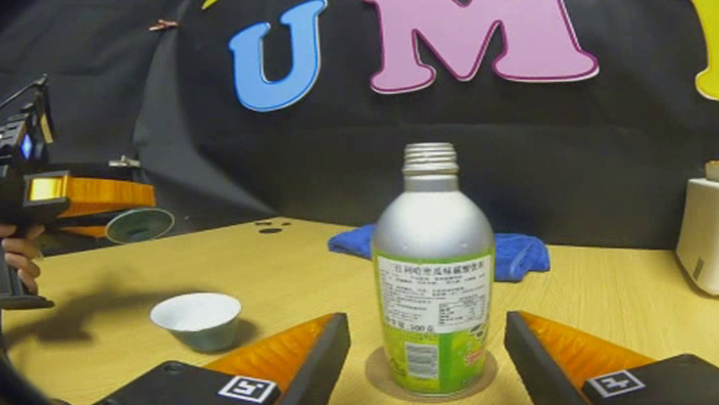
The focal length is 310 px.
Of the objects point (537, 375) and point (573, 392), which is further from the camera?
point (537, 375)

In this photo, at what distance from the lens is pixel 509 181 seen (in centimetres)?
47.1

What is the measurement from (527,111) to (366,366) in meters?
0.448

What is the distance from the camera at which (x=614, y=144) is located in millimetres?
343

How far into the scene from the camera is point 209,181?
79.4 cm

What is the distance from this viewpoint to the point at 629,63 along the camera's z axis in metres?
0.273

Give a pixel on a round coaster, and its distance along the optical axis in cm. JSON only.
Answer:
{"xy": [376, 368], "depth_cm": 20.3}

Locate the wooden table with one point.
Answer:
[665, 335]

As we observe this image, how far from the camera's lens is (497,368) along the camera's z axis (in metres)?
0.182

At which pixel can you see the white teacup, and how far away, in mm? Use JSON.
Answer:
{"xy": [197, 317], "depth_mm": 250}

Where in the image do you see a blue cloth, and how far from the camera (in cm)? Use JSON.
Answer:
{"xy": [517, 254], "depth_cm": 38.4}

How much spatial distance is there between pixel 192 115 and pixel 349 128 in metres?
0.463

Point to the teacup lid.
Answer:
(139, 225)

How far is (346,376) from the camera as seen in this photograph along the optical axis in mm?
197

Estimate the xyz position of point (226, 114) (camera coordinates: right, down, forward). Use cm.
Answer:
(-36.0, -25.9, 71.4)

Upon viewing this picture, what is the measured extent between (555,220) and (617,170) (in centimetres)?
15.2

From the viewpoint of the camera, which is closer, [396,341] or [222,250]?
[396,341]

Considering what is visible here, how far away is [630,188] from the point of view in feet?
1.140

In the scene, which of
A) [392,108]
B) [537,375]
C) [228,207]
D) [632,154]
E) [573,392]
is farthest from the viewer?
[228,207]

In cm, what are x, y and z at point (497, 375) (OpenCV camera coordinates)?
(9.4, 14.4, 17.4)

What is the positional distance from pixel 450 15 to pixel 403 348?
0.527m

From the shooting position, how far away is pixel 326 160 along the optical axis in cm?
66.2
